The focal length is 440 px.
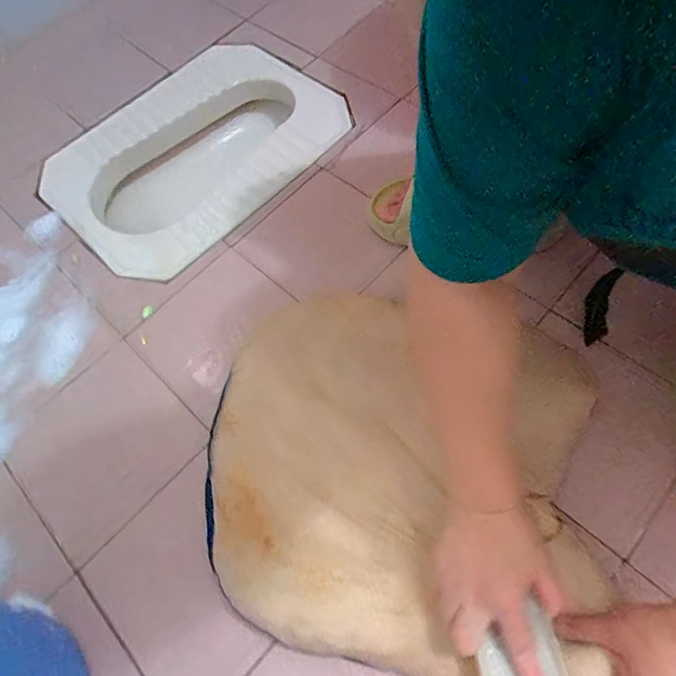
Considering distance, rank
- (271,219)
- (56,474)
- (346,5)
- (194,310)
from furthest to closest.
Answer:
1. (346,5)
2. (271,219)
3. (194,310)
4. (56,474)

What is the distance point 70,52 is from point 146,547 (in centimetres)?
84.9

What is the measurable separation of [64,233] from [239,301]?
31.1 cm

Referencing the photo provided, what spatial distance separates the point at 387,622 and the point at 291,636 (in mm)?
91

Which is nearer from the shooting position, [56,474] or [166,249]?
[56,474]

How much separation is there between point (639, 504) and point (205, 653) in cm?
47.4

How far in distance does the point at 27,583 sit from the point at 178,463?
0.627 feet

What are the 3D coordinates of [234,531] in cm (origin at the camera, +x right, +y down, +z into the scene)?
(-10.9, 20.1, 45.3)

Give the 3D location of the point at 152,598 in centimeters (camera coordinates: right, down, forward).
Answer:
(-19.7, 27.5, 45.7)

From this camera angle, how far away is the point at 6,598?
17.70 inches

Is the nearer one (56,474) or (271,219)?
(56,474)

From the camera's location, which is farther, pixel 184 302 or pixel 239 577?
pixel 184 302

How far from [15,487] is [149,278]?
0.311m

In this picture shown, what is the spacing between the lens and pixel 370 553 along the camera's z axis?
0.449 metres

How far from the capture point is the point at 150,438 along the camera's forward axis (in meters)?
0.531

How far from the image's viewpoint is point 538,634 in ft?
1.251

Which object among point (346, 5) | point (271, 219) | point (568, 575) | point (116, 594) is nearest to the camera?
point (568, 575)

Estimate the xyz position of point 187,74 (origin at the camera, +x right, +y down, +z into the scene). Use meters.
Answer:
(-0.295, -0.515, 0.832)

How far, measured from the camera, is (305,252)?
25.75 inches

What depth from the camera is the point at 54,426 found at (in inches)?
21.07

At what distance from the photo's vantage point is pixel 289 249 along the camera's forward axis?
661 mm

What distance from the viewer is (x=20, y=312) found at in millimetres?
606

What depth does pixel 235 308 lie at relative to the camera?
61.1 centimetres
